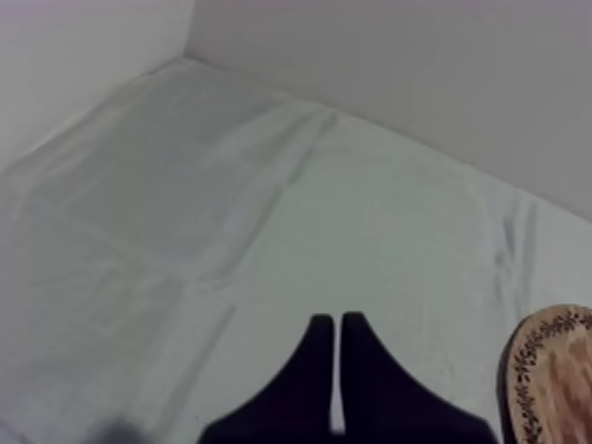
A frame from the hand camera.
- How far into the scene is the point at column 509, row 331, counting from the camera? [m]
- 0.374 m
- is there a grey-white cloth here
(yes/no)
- Yes
